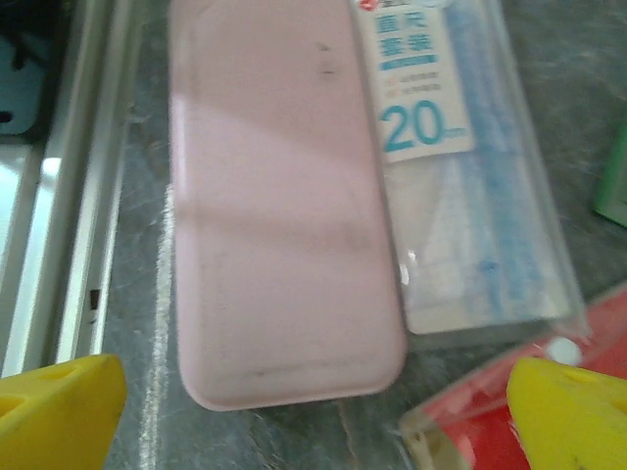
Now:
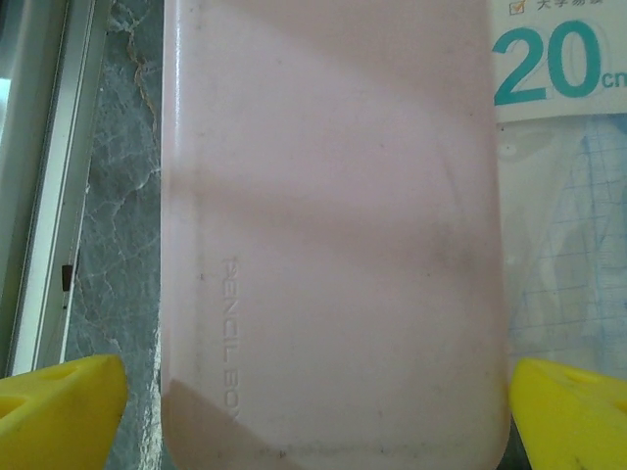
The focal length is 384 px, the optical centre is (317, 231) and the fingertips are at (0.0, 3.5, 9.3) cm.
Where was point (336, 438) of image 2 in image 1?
[294, 360]
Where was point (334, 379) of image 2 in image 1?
[290, 323]
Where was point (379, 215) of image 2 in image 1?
[310, 221]
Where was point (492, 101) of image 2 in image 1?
[376, 149]
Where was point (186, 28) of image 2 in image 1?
[186, 120]
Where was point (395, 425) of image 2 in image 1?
[331, 347]
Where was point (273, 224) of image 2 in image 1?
[246, 232]
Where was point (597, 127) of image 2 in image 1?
[445, 162]
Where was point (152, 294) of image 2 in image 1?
[165, 294]
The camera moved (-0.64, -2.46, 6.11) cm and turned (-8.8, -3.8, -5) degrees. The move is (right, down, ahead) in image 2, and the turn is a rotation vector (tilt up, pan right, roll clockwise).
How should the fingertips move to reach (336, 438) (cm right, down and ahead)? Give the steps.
Match in image 1: (294, 360)
Lens distortion: small
Corrected for the turn = (294, 360) rotated by (8.8, 3.8, 5) degrees = (312, 296)
Shift in y = 296 − 438 = -142 px
Pixels from centre = 296 − 231 = 65 px
Depth = (focal length × move down − pixels from centre × move ahead) / shift = (384 × (-2.46) − 65 × 6.11) / (-142) = (-944.64 − 397.15) / (-142) = -1341.79 / (-142) = 9.4 cm
Right of the camera = (x − centre x) × depth / focal length = (336 − 317) × 9.4 / 384 = 0.5 cm
Down from the camera = (y − centre y) × depth / focal length = (438 − 231) × 9.4 / 384 = 5.1 cm
Offset = (right, down, depth) − fingertips = (0.5, 5.1, 9.4) − (0.0, 3.5, 9.3) = (0.5, 1.6, 0.1) cm
Is that point where the fingertips would close? maybe
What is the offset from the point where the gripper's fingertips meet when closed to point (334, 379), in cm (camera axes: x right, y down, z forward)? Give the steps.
Match in image 1: (290, 323)
Lens distortion: small
Corrected for the turn = (290, 323) rotated by (8.8, 3.8, 5) degrees = (311, 261)
Shift in y = 261 − 379 = -118 px
Pixels from centre = 261 − 231 = 30 px
Depth = (focal length × move down − pixels from centre × move ahead) / shift = (384 × (-2.46) − 30 × 6.11) / (-118) = (-944.64 − 183.3) / (-118) = -1127.94 / (-118) = 9.6 cm
Right of the camera = (x − centre x) × depth / focal length = (334 − 317) × 9.6 / 384 = 0.4 cm
Down from the camera = (y − centre y) × depth / focal length = (379 − 231) × 9.6 / 384 = 3.7 cm
Offset = (right, down, depth) − fingertips = (0.4, 3.7, 9.6) − (0.0, 3.5, 9.3) = (0.4, 0.2, 0.3) cm
Is that point where the fingertips would close? yes
